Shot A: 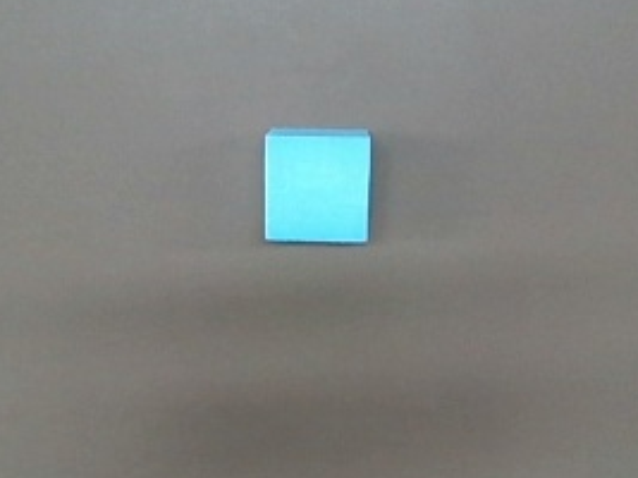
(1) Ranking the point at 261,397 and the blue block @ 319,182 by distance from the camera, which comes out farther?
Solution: The point at 261,397
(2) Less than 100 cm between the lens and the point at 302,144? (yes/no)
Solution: Yes
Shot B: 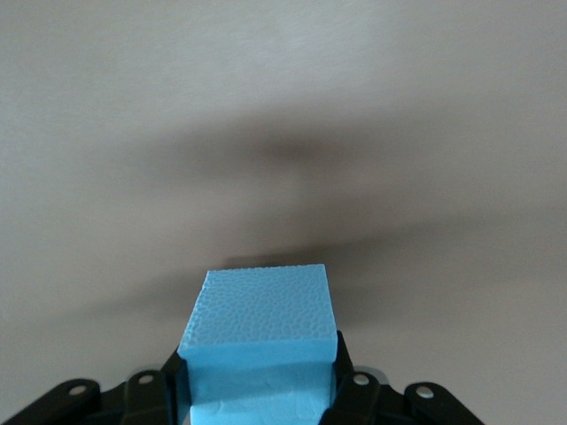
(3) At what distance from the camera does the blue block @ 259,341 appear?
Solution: 12.2 cm
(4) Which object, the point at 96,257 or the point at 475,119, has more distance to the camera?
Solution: The point at 96,257
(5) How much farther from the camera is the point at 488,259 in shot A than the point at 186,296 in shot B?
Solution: 38.4 cm
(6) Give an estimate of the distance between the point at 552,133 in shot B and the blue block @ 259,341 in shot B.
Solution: 18.3 cm
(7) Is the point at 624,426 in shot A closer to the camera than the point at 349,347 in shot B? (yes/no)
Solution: No
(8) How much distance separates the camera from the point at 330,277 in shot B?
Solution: 20.9 cm
